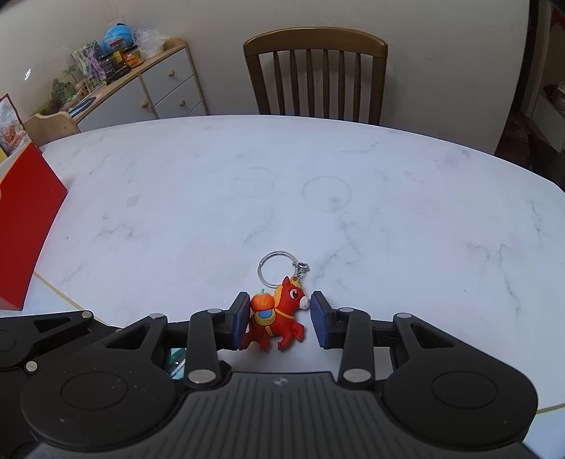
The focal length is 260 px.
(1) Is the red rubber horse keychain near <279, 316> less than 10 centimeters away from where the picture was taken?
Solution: nope
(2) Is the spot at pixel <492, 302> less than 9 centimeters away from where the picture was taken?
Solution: nope
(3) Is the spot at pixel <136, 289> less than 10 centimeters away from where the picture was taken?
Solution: nope
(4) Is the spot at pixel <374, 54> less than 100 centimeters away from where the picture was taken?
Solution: yep
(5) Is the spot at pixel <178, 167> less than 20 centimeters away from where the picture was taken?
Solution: nope
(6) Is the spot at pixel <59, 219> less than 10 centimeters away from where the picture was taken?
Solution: nope
